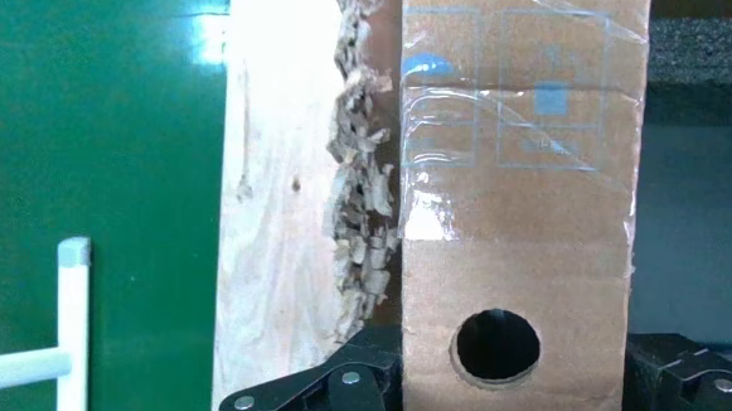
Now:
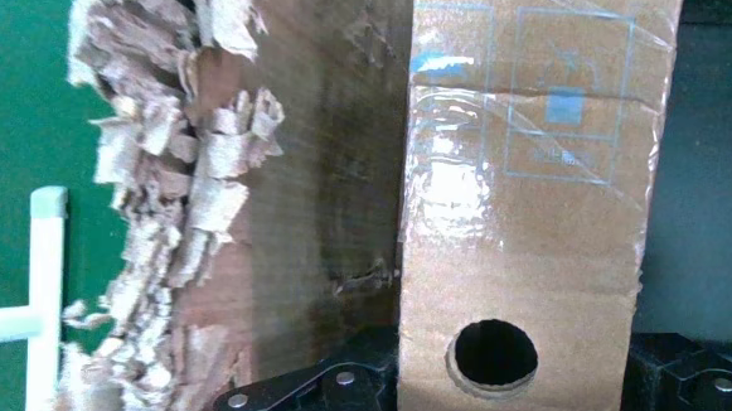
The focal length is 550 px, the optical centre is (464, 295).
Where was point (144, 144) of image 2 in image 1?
[352, 253]
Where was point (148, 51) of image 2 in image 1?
[351, 212]
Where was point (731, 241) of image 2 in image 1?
[653, 268]
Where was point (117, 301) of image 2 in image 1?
[341, 321]
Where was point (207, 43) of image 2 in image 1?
[371, 204]
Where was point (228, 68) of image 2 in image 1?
[378, 213]
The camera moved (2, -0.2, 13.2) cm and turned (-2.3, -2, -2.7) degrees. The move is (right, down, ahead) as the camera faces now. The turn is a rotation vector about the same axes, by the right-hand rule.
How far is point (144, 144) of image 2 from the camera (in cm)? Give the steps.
Same point in image 1: (352, 253)
Lens distortion: small
Without the rotation = (352, 253) rotated by (2.3, 2, 2.7) degrees = (374, 226)
Shift in x = 374 - 144 = 230 px
Pixels from centre = 374 - 464 = -90 px
Depth = (focal length · move right - pixels from centre · move ahead) / shift = (550 · 2 - (-90) · 13.2) / 230 = (1100 - (-1188)) / 230 = 2288 / 230 = 9.9 cm
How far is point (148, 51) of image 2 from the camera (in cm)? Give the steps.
Same point in image 1: (351, 212)
Lens distortion: small
Without the rotation = (351, 212) rotated by (2.3, 2, 2.7) degrees = (375, 185)
Shift in x = 375 - 148 = 227 px
Pixels from centre = 375 - 464 = -89 px
Depth = (focal length · move right - pixels from centre · move ahead) / shift = (550 · 2 - (-89) · 13.2) / 227 = (1100 - (-1174.8)) / 227 = 2274.8 / 227 = 10.0 cm
